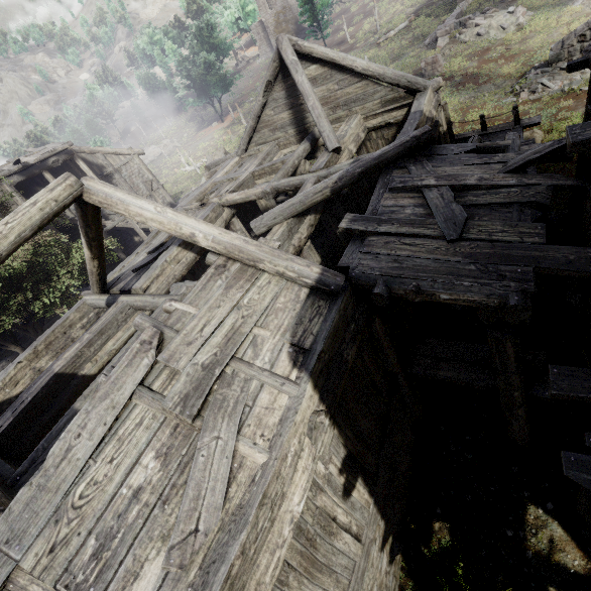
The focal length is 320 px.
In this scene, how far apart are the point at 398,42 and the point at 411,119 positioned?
33055mm

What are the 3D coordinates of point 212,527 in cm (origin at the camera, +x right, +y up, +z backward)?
(-85, -237, -337)

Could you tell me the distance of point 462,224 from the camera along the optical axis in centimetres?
545

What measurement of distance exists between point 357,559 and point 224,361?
3802 millimetres

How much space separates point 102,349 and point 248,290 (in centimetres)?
537

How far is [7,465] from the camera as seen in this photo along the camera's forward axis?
6.02 metres

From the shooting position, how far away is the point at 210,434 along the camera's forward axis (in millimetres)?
3936

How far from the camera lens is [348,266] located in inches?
224

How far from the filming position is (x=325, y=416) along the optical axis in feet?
14.8

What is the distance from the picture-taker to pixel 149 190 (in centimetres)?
2420

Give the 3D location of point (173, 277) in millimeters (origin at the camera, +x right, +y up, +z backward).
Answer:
(-3716, 552, -9913)

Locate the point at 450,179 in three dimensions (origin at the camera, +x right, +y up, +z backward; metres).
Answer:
(3.13, 2.36, -6.43)

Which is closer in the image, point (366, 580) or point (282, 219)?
point (366, 580)

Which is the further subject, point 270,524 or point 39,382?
point 39,382

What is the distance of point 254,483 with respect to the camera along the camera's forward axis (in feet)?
12.4

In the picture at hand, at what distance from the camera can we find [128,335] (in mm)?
8820

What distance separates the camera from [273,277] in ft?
18.2

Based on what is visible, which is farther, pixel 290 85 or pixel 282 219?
pixel 290 85

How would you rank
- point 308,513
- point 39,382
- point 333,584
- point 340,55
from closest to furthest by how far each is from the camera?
point 308,513 → point 333,584 → point 39,382 → point 340,55

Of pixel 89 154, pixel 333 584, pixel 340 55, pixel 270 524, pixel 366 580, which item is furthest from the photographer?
pixel 89 154

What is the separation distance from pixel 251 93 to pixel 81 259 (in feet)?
181

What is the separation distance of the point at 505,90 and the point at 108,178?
2793cm

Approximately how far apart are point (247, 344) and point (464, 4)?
1516 inches
